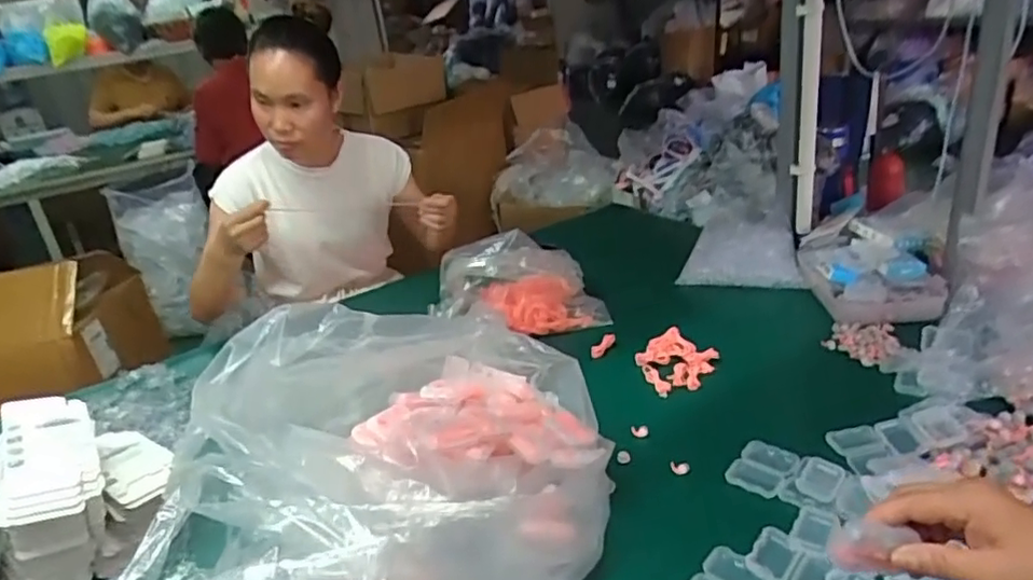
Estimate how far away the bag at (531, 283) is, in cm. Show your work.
Edges: (439, 283), (611, 319)
Actual size: about 28.8 cm
Size in pixels = sqrt((611 - 439)^2 + (319 - 283)^2) = 176 px
Focal length: about 660 px
Distance = focal length * actual size / size in pixels = 660 * 28.8 / 176 = 108.0 cm
